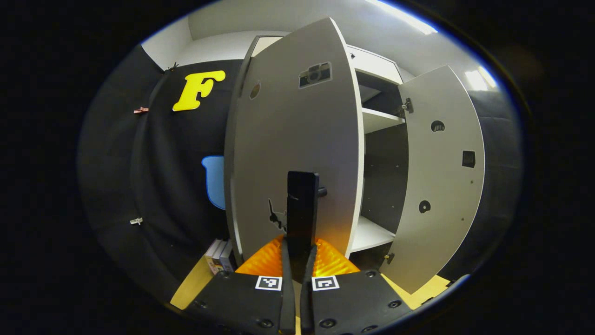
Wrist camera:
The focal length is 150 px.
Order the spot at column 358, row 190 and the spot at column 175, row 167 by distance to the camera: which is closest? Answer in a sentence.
Of the spot at column 358, row 190 and the spot at column 175, row 167, the camera is closer to the spot at column 358, row 190.

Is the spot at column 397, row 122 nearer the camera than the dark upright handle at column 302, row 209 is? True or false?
false

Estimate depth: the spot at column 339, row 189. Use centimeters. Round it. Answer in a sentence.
The camera is separated from the spot at column 339, row 189 by 13 cm.

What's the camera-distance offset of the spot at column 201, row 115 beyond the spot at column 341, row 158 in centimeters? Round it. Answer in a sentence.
The spot at column 201, row 115 is more remote from the camera than the spot at column 341, row 158 by 48 cm.

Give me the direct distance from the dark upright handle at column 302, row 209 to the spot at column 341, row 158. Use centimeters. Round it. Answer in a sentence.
The estimated distance from the spot at column 341, row 158 to the dark upright handle at column 302, row 209 is 6 cm.

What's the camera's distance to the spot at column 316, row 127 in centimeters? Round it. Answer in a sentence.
From the lens, the spot at column 316, row 127 is about 14 cm away.

